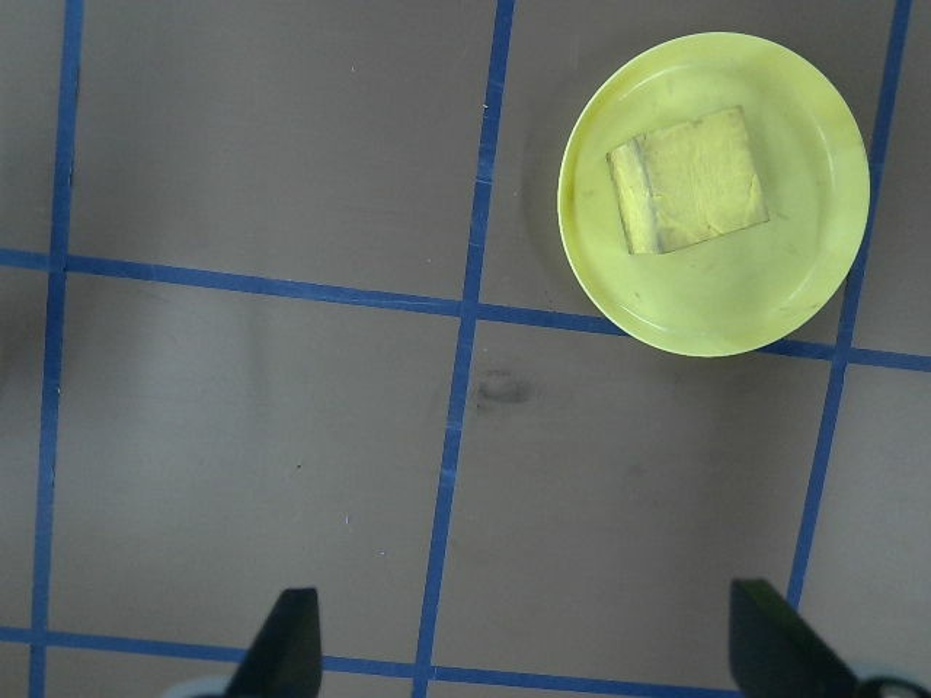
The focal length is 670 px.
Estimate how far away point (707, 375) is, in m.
0.421
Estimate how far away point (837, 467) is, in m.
0.433
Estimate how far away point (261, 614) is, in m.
0.427
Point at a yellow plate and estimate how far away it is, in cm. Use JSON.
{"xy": [786, 298], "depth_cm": 41.1}
